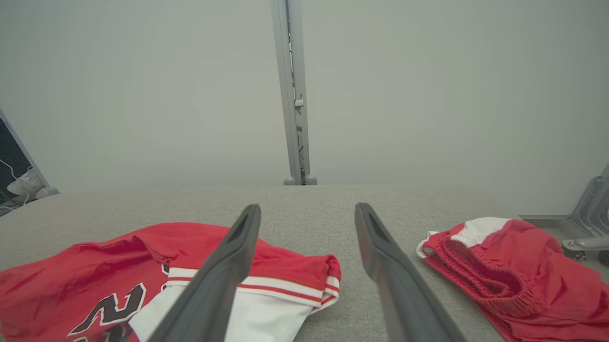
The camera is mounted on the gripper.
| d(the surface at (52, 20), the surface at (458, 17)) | 1073 mm |
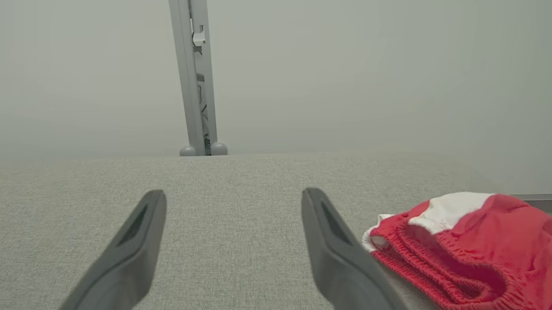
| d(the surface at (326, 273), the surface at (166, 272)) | 225 mm |
